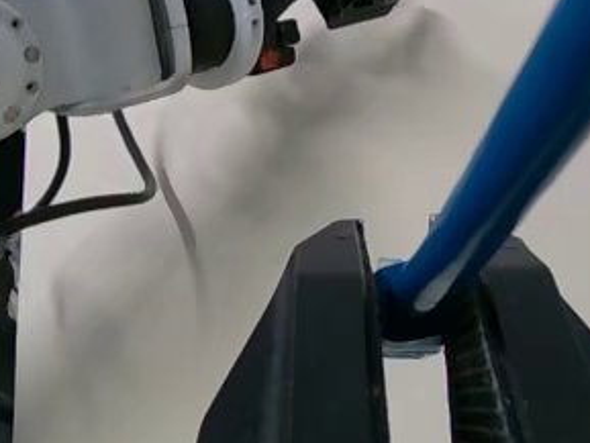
What's the straight distance from the surface at x=272, y=156 over to the surface at x=331, y=278? [cm] Format: JSON
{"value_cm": 31.5}

Distance of the surface at x=290, y=101 from the lens? [cm] Format: JSON
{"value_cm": 42.3}

The surface at x=329, y=331 to the surface at x=390, y=88, how far? [cm] Format: JSON
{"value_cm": 32.3}

